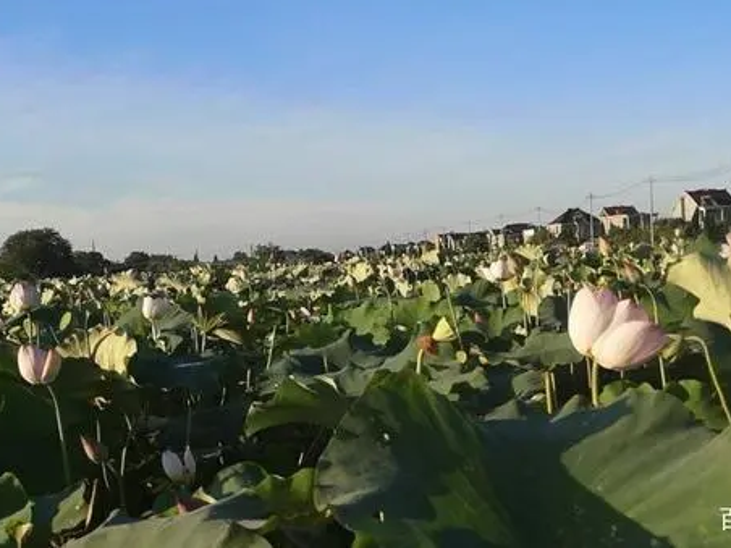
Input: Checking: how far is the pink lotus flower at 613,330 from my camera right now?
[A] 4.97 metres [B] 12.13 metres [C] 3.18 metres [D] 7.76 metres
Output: C
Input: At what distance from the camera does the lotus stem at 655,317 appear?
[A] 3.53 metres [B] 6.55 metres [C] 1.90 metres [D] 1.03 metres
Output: A
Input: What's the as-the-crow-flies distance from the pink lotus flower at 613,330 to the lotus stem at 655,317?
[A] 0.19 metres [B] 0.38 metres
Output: B
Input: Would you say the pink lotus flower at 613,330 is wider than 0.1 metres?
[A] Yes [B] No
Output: A
